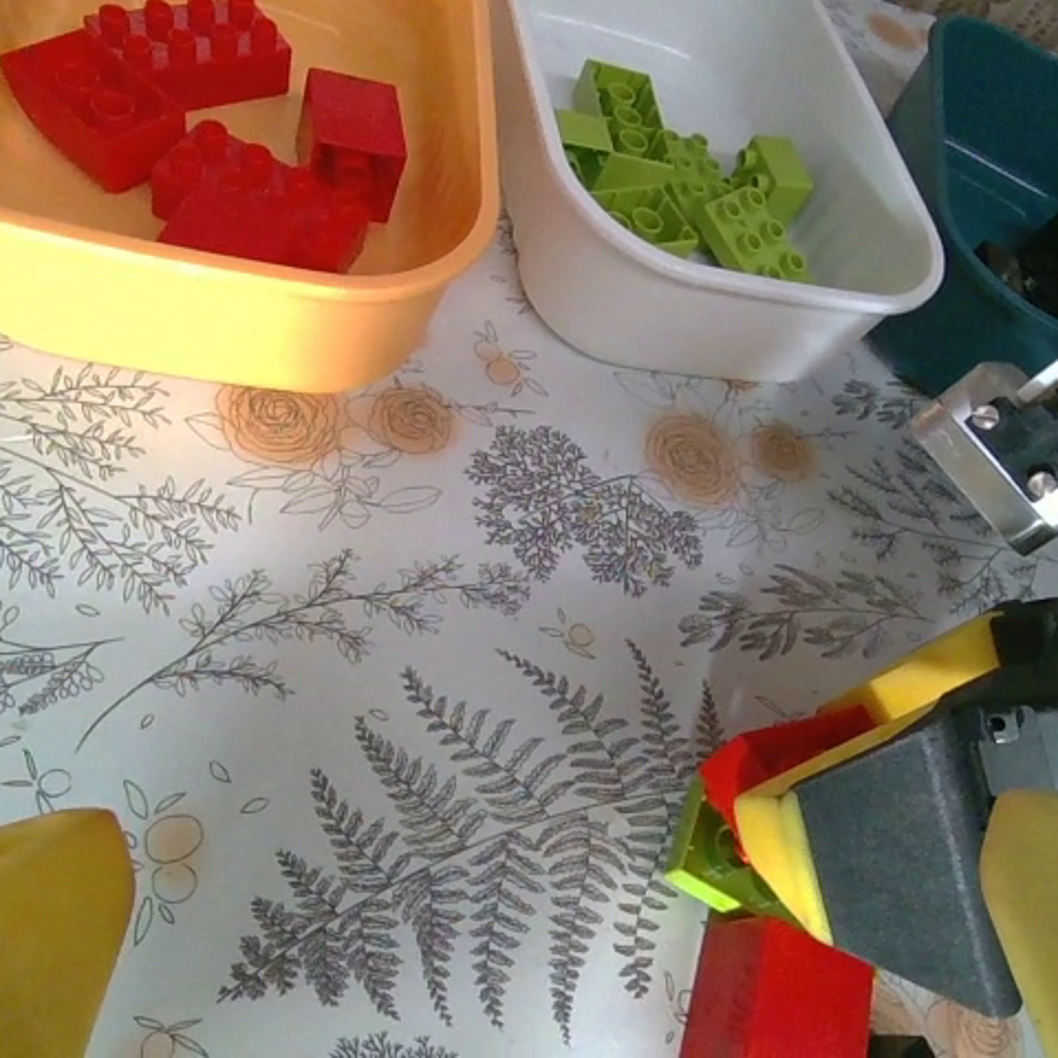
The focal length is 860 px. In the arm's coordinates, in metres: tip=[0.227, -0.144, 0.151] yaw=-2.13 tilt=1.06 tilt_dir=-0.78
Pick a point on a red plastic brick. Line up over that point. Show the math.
Red plastic brick: pixel (102, 115)
Spot straight below the gripper: (349, 970)
Offset right in the image ≈ -0.109 m
Offset up in the image ≈ 0.236 m
Image right, in the arm's axes = (cos(yaw), sin(yaw)) = (cos(-2.13), sin(-2.13)) = (-0.531, -0.848)
Image up, in the arm's axes = (-sin(yaw), cos(yaw)) = (0.848, -0.531)
Move = offset right × image right + offset up × image up = -0.109 × (-0.531, -0.848) + 0.236 × (0.848, -0.531) = (0.258, -0.033) m
New position = tip + move = (0.227, -0.144) + (0.258, -0.033) = (0.485, -0.177) m
Distance to move = √(0.258² + (-0.033)²) = 0.260 m
Lined up already (within 0.02 m)? 0.260 ≥ 0.02, so no
